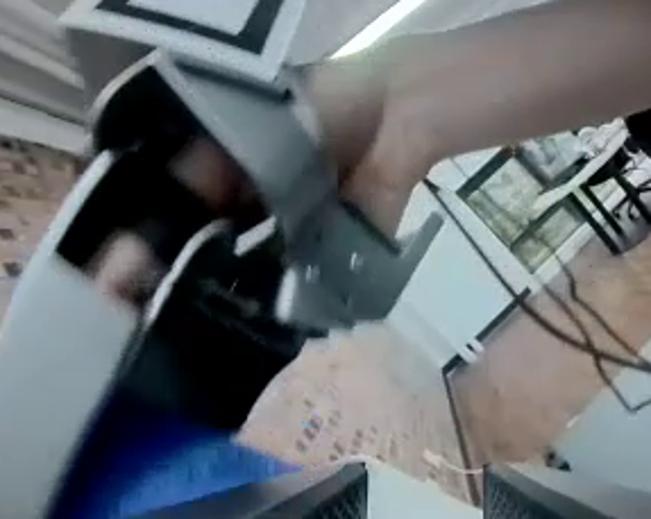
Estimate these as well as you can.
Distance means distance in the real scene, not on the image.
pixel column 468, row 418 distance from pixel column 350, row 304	8.3 feet
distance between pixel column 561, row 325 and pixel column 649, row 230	3.6 feet
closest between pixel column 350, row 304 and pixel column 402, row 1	pixel column 350, row 304
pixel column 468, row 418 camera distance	7.1 feet
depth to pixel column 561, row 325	6.8 feet
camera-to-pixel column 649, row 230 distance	6.2 feet
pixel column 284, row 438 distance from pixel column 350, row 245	3.3 feet
